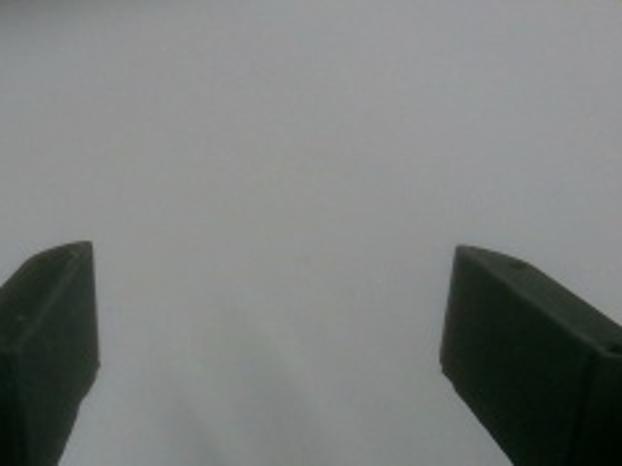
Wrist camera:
Input: What depth would a depth sensor at the camera report for the spot at <295, 369>?
A. 0.20 m
B. 0.11 m
C. 0.67 m
D. 0.37 m
Output: A.
Input: Distance of the spot at <144, 231> relative to the spot at <236, 223>?
A. 0.01 m
B. 0.06 m
C. 0.04 m
D. 0.02 m
Output: C.
Input: Judge whether the spot at <236, 223> lies more than 0.4 m away from the camera.
A. No
B. Yes
Output: A.
Input: what depth is the spot at <112, 215> at
A. 0.23 m
B. 0.49 m
C. 1.02 m
D. 0.11 m
Output: A.
Input: If I'm looking through this camera, how far away is the spot at <363, 56>?
A. 0.03 m
B. 0.07 m
C. 0.33 m
D. 0.15 m
Output: C.
Input: Any idea how far the spot at <363, 56> is from the spot at <424, 462>?
A. 0.22 m
B. 0.44 m
Output: A.
Input: Please determine whether the spot at <424, 462> is closer to the camera than the spot at <144, 231>.
A. Yes
B. No
Output: A.
Input: How far is the spot at <416, 435> from where the picture was taken?
A. 0.65 m
B. 0.19 m
C. 1.18 m
D. 0.35 m
Output: B.
